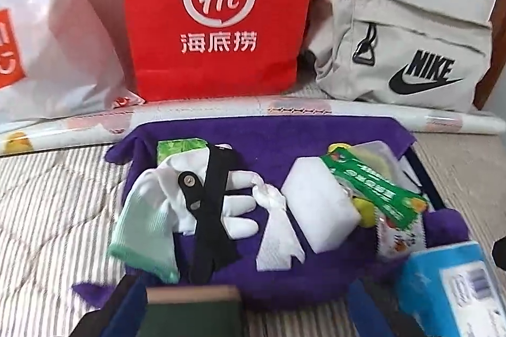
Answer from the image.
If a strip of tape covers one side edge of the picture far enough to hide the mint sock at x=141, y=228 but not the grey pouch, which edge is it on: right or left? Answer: left
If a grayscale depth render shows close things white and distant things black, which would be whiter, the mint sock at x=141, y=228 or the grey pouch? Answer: the mint sock
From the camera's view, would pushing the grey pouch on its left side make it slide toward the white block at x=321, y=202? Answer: no
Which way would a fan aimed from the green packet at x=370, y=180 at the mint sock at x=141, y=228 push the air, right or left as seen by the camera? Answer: left
